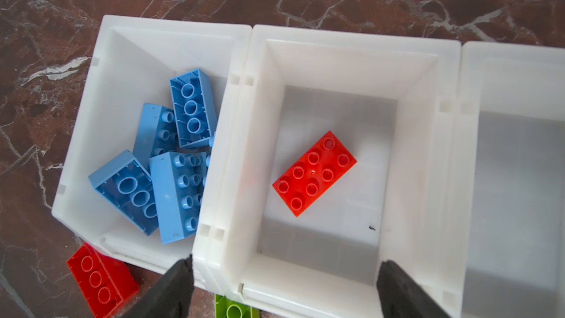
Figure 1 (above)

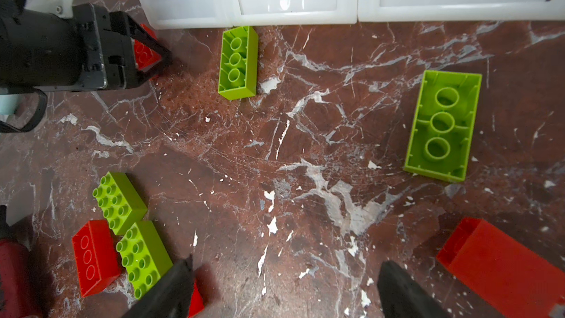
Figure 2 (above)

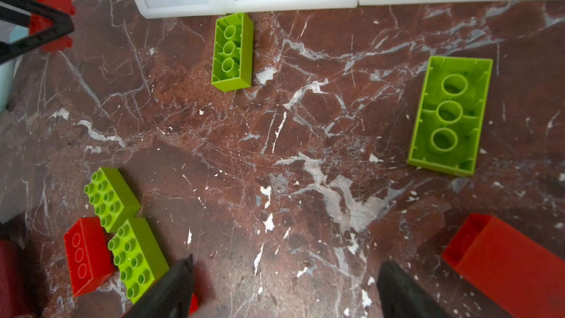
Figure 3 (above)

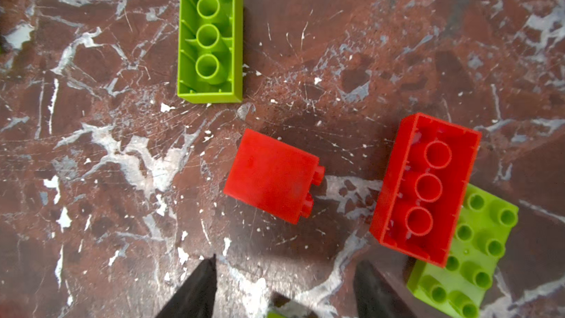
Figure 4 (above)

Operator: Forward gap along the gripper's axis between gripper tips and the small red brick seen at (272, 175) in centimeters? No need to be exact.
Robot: roughly 3 cm
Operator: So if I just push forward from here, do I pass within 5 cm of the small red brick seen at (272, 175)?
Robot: yes
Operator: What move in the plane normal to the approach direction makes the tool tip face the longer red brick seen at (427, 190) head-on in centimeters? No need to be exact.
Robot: right by 8 cm / up by 1 cm
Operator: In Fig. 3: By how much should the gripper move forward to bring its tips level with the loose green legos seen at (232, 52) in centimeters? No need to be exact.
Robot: roughly 16 cm
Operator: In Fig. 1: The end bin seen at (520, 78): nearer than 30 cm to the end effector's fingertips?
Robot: yes
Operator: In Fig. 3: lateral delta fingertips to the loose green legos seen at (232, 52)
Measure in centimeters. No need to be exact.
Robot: left by 4 cm
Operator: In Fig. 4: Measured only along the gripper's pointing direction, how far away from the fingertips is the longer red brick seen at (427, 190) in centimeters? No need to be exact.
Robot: roughly 3 cm
